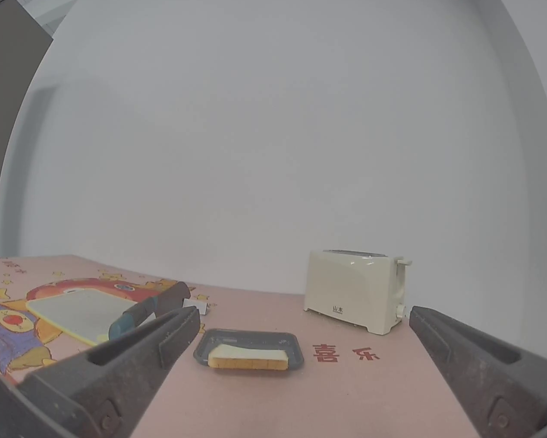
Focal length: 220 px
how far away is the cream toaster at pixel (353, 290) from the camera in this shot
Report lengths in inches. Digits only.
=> 17.9
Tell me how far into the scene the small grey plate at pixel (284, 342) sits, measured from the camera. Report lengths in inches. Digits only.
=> 14.7
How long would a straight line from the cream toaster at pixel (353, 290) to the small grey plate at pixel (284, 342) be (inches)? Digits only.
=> 7.3
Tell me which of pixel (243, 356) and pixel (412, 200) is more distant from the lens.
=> pixel (412, 200)
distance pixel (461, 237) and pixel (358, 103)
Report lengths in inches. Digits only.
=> 26.2
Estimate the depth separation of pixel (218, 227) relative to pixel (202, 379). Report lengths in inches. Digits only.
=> 19.1
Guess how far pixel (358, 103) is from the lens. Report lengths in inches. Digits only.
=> 29.0
